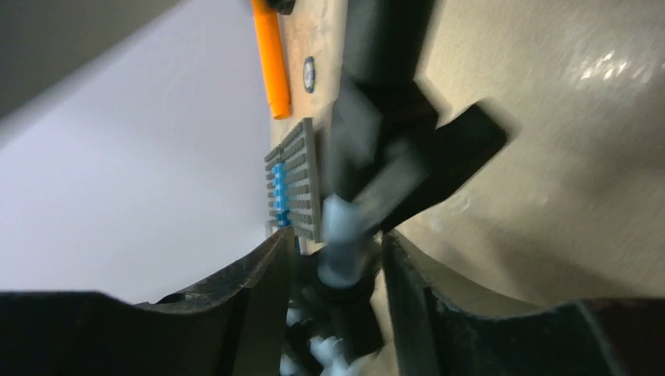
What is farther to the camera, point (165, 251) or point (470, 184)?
point (165, 251)

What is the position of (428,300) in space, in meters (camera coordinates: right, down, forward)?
(0.022, 0.026, 0.083)

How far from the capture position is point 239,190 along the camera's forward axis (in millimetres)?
763

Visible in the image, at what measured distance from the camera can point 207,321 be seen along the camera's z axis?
6.2cm

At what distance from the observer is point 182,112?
668 millimetres

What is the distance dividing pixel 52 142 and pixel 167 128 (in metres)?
0.195

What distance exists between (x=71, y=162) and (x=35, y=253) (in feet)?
0.668

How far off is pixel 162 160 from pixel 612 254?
0.737m

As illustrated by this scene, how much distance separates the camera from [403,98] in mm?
92

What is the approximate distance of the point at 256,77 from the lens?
0.694 metres

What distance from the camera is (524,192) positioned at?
0.414 feet

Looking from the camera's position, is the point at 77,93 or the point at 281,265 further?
the point at 77,93

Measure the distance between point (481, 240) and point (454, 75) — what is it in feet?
0.250

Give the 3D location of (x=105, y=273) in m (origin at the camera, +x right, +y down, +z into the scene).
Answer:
(-0.502, 0.175, 0.724)

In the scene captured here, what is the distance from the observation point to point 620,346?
33 mm

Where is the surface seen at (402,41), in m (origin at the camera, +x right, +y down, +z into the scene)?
(0.016, -0.037, 0.083)

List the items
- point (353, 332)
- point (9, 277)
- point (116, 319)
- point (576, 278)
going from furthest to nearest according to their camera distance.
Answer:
point (9, 277) > point (353, 332) > point (576, 278) > point (116, 319)

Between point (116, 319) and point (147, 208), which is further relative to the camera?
point (147, 208)

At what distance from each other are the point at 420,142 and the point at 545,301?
83mm

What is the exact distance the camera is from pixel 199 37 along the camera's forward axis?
635 mm

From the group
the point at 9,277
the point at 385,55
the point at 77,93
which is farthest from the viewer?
the point at 9,277

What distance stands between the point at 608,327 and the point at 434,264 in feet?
0.233

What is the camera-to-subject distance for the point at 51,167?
622 millimetres
